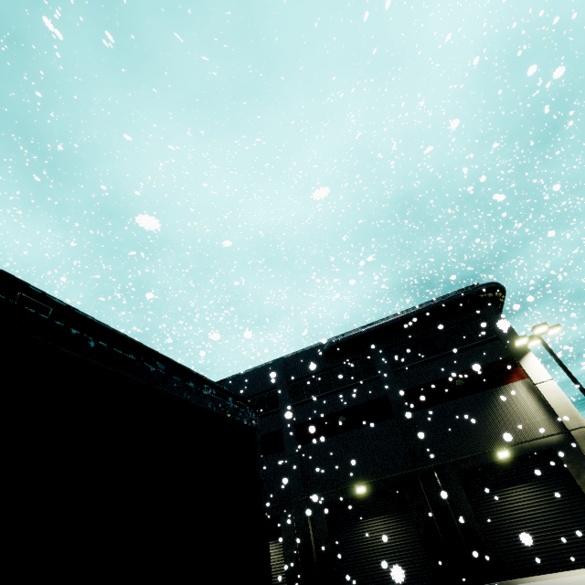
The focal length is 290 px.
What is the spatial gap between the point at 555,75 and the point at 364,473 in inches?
782

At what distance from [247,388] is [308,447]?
7250 millimetres

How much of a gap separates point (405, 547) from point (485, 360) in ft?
38.1

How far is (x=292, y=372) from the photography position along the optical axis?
24.0 metres

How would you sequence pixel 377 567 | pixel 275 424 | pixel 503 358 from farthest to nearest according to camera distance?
pixel 275 424
pixel 503 358
pixel 377 567

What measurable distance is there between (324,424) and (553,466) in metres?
12.5

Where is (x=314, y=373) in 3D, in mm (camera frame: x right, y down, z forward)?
(1767, 6383, 23078)

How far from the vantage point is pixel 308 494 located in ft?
61.2

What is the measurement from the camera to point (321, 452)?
19719 millimetres

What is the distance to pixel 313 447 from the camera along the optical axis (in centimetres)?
2011

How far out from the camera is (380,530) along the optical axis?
1648 cm

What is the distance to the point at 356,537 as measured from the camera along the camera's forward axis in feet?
55.1

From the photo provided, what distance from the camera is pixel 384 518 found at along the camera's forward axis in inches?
658

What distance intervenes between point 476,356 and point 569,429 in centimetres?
535

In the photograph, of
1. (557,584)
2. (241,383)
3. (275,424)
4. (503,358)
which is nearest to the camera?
(557,584)

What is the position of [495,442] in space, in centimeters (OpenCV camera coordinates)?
(1129, 835, 1623)

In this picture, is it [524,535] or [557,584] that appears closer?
[524,535]

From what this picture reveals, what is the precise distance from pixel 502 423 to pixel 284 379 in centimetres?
1438

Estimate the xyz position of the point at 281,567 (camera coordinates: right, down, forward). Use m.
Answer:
(-0.63, 16.40, 17.47)

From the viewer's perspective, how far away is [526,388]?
1700 centimetres

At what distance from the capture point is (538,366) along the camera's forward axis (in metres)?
17.2

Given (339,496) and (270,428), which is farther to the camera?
(270,428)

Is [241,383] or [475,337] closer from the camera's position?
[475,337]
